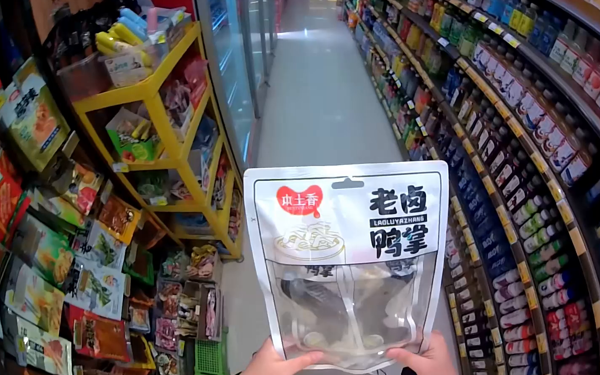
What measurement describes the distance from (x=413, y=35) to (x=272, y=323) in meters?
1.932

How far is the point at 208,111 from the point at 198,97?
0.246 metres

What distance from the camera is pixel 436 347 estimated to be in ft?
0.779

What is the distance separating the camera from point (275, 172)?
236 millimetres

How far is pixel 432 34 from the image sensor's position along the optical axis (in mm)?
1245

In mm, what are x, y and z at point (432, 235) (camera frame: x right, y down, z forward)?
(127, 49, 223)

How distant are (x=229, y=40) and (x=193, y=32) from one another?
2.548 ft

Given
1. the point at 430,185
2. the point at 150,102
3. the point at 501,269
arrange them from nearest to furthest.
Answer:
the point at 430,185 → the point at 150,102 → the point at 501,269

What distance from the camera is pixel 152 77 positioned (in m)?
0.560

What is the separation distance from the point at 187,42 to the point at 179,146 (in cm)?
36.9

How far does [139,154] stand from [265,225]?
70.5cm

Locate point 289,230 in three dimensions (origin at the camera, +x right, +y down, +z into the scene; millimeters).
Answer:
(-10, 39, 235)

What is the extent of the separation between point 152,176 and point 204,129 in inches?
14.03

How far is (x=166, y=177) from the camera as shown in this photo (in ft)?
3.137

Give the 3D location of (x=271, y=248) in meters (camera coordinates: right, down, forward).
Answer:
(-0.028, 0.058, 0.243)

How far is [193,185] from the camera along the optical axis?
952mm

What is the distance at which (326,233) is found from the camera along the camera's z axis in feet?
0.753

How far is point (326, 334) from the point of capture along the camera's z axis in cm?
25.5

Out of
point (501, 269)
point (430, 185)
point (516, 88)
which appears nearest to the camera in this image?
point (430, 185)

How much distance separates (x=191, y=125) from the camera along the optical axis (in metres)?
0.880

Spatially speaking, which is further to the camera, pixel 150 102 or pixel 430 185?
pixel 150 102

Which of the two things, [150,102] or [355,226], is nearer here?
[355,226]
